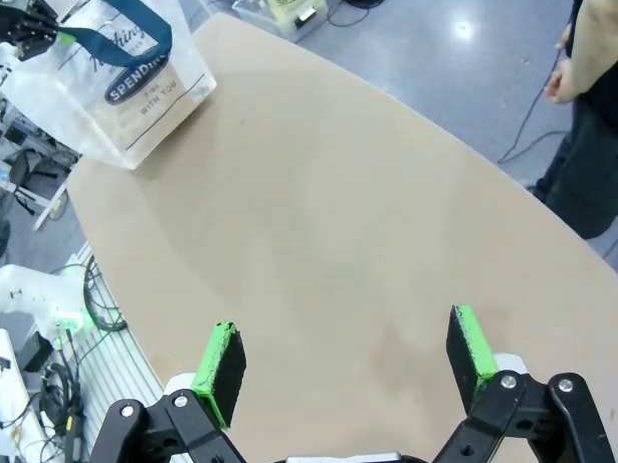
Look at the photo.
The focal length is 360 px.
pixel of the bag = <125, 74>
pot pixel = not in view
